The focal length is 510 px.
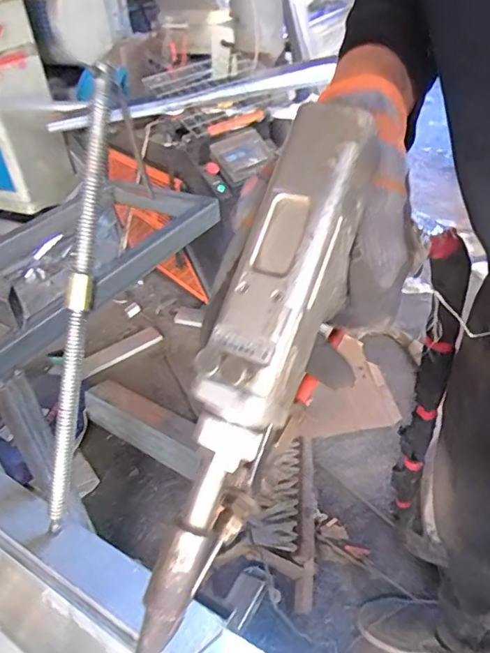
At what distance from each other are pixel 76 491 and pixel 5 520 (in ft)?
3.656

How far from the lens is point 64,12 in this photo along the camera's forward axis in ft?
7.281

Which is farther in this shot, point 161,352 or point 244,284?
point 161,352

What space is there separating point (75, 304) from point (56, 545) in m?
0.154

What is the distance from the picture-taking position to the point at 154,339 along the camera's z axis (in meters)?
1.943

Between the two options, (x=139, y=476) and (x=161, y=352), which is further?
(x=161, y=352)

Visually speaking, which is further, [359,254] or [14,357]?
[14,357]

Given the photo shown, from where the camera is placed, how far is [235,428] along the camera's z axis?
203mm

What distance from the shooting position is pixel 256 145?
169.3 centimetres

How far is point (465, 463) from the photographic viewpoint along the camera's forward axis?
2.129 feet

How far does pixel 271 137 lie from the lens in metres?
1.738

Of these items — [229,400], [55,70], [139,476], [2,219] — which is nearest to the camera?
[229,400]

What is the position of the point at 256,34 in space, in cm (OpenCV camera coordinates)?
(4.6, -116.3, 203.4)

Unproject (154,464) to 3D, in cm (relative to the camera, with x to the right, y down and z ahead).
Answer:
(-25.6, 39.3, 144.7)

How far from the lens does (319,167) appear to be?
20.5 cm

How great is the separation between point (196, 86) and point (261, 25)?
0.566 metres

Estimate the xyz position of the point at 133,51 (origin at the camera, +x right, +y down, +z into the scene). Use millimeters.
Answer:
(-513, -1269, 2354)

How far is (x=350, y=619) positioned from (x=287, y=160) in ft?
3.669

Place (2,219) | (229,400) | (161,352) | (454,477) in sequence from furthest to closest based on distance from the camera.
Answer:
(2,219), (161,352), (454,477), (229,400)

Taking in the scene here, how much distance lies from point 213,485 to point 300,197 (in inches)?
4.76

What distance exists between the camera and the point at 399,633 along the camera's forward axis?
1.032m

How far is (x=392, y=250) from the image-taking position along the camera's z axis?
0.226 metres

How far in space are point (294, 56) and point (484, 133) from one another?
220.7 centimetres
